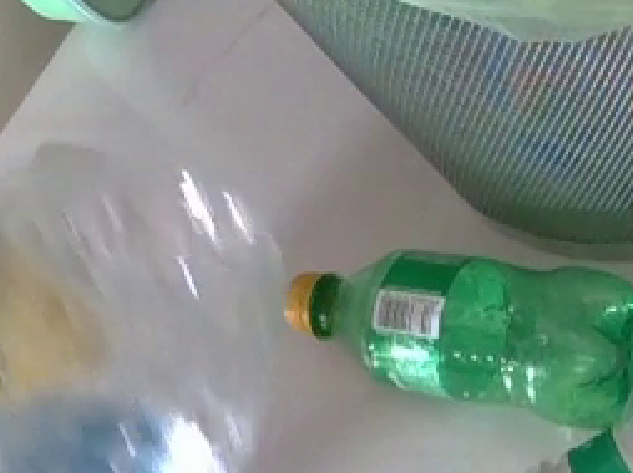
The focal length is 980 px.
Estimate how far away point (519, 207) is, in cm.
41.7
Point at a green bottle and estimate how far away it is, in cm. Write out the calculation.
Pixel: (472, 329)
Opposite edges: (452, 399), (483, 261)
Apparent span = sqrt((483 - 452)^2 + (399 - 261)^2) = 141 px
Physical span: about 5.8 cm
Distance = focal length * physical span / apparent span = 980 * 5.8 / 141 = 40.3 cm
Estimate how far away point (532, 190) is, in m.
0.397
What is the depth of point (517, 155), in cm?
37.3
